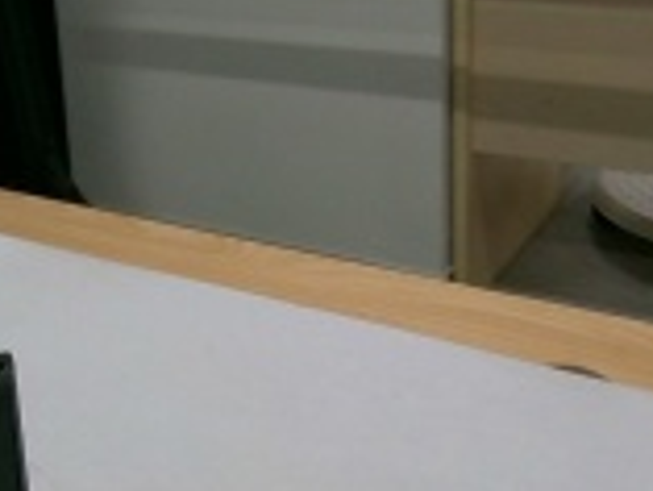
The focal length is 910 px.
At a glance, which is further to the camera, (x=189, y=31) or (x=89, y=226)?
(x=189, y=31)

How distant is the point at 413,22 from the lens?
1.536m

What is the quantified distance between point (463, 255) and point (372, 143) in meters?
0.264

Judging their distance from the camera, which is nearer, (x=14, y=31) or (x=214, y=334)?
(x=214, y=334)

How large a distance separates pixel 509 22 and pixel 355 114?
31.9 cm

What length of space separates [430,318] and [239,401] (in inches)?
5.60

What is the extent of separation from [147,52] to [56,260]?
51.01 inches

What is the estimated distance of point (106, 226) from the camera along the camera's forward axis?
67.2 centimetres

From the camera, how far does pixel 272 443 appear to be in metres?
0.390

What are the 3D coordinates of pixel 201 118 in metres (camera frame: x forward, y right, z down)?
(1.801, -0.243, -0.245)

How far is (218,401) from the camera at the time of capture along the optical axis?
1.390 feet

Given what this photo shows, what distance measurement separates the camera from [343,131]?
1.670 m

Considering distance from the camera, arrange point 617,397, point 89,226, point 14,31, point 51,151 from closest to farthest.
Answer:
point 617,397 < point 89,226 < point 14,31 < point 51,151

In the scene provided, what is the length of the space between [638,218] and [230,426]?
159.6 centimetres

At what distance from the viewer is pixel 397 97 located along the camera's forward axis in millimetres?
1601

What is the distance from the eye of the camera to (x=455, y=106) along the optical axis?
1559 millimetres

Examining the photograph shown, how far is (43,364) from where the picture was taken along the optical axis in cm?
46.3

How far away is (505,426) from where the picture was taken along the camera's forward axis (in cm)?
39.2

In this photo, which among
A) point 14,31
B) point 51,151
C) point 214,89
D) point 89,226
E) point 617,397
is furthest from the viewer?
point 214,89

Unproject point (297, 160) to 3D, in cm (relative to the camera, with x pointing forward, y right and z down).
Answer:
(173.5, -5.4, -15.8)

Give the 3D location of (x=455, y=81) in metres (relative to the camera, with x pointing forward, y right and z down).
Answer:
(1.542, 0.216, -0.272)

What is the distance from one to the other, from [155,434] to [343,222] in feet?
4.444

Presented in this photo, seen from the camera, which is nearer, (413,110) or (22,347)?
(22,347)
